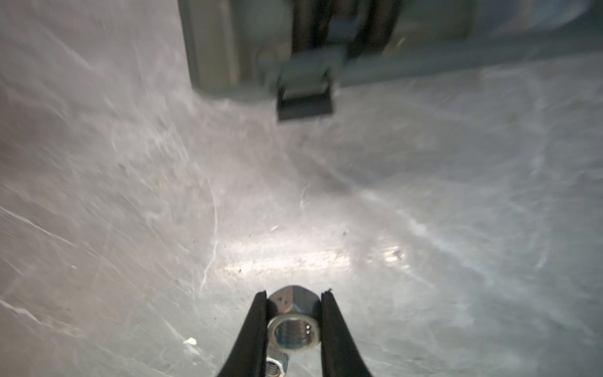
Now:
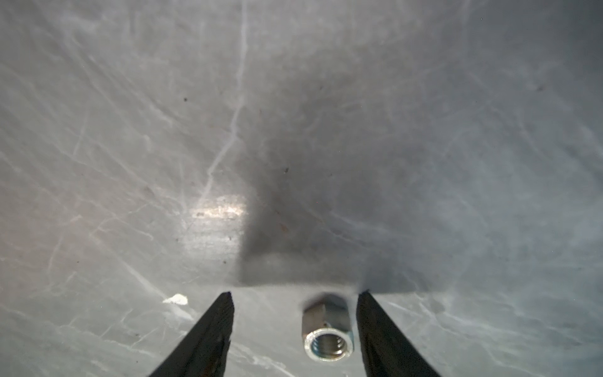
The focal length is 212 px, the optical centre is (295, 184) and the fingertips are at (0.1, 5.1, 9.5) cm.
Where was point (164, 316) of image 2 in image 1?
[183, 352]
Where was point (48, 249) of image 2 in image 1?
[127, 312]
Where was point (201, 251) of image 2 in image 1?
[202, 312]
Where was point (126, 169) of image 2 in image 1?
[167, 271]
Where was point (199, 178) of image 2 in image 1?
[200, 275]
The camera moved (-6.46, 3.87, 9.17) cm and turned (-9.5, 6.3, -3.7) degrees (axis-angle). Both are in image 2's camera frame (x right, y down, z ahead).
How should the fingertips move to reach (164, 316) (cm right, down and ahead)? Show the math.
In image 1: (183, 352)
Lens distortion: small, but non-square pixels can throw off triangulation
Depth by eye ≈ 11.5 cm
Right of the camera ≈ -7.2 cm
Down from the camera ≈ 6.7 cm
From the fingertips = (right, down, depth) − fingertips = (-7.2, 6.7, 11.5) − (0.1, 5.1, 9.5) = (-7.3, 1.6, 2.0) cm
Between the fingers? no
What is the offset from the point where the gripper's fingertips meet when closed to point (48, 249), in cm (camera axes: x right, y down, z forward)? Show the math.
In image 1: (127, 312)
Lens distortion: small
Without the rotation = (127, 312) rotated by (9.5, -6.3, 3.7) degrees = (94, 266)
Disparity in x = 94 − 48 = 46 px
Pixels from centre = 94 − 295 = -201 px
Depth = (focal length × move right − pixels from centre × move ahead) / disparity = (212 × (-6.46) − (-201) × 9.17) / 46 = (-1369.52 − (-1843.17)) / 46 = 473.65 / 46 = 10.3 cm
Right of the camera ≈ -12.1 cm
Down from the camera ≈ 3.0 cm
From the fingertips = (right, down, depth) − fingertips = (-12.1, 3.0, 10.3) − (0.1, 5.1, 9.5) = (-12.2, -2.1, 0.8) cm
Between the fingers? no
